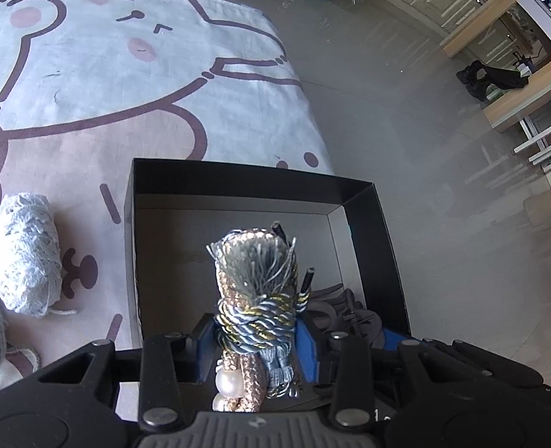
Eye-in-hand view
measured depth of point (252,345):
12.6 centimeters
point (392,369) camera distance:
8.5 centimeters
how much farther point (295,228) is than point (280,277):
16.5 centimeters
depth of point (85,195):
21.8 centimeters
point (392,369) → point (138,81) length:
32.0 centimeters
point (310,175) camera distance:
24.2 centimeters
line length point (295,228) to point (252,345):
17.8 centimeters
